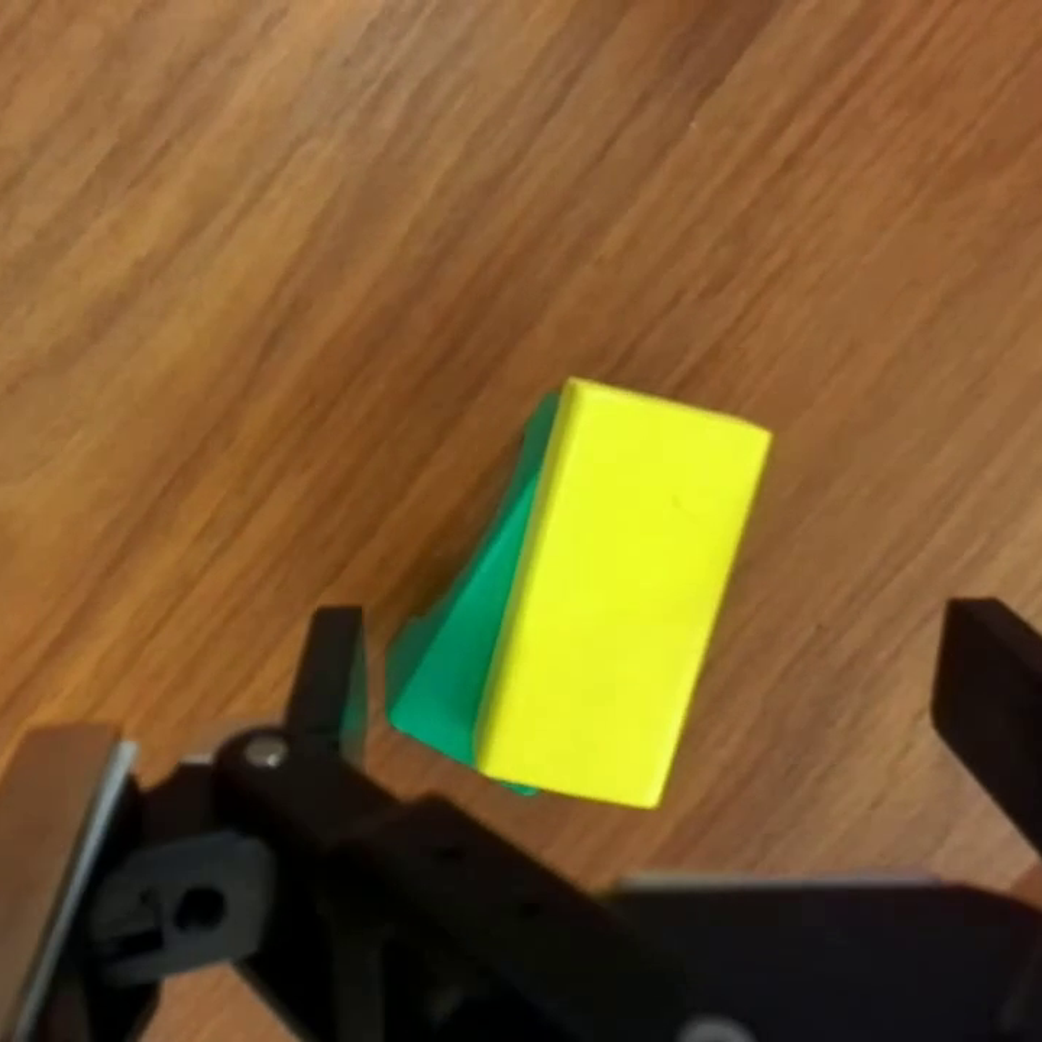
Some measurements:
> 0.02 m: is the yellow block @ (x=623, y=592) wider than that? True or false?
True
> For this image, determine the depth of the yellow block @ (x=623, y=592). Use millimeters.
About 160 mm
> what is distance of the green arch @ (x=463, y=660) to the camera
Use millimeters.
About 175 mm
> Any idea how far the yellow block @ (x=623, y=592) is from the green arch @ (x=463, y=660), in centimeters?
About 3.1 cm
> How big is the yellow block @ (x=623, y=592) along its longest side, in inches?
About 2.4 in
